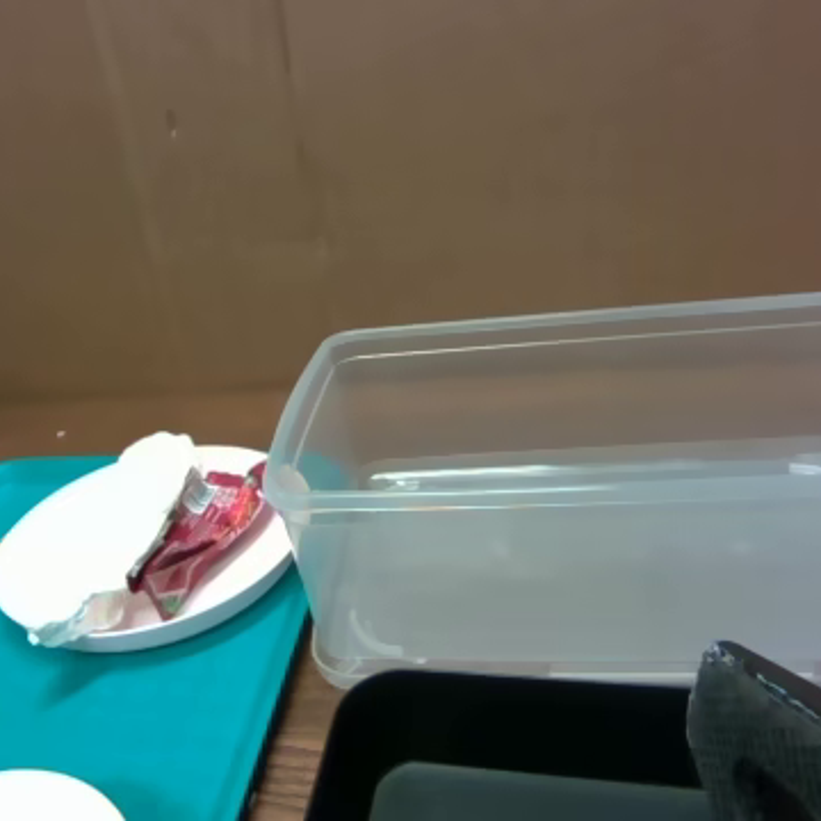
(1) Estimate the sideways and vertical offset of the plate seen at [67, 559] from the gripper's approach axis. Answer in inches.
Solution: 6.1 in left, 7.3 in down
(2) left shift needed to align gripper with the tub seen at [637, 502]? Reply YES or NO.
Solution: NO
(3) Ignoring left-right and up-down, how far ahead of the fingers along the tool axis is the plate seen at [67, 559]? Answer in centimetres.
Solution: 27.7 cm
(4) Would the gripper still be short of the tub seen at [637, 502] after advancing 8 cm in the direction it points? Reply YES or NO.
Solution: YES
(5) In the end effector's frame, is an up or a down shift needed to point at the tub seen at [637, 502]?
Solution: down
